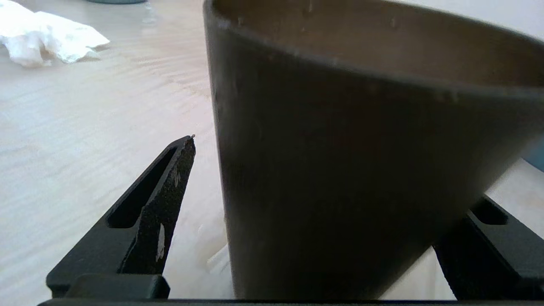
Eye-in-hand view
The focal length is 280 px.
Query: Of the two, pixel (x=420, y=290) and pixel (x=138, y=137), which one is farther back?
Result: I'd go with pixel (x=138, y=137).
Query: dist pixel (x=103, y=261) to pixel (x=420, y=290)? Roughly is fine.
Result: Straight line: 15 cm.
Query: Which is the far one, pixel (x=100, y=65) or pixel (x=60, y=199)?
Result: I think pixel (x=100, y=65).
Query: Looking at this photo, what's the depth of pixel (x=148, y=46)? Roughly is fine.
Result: Approximately 40 cm.
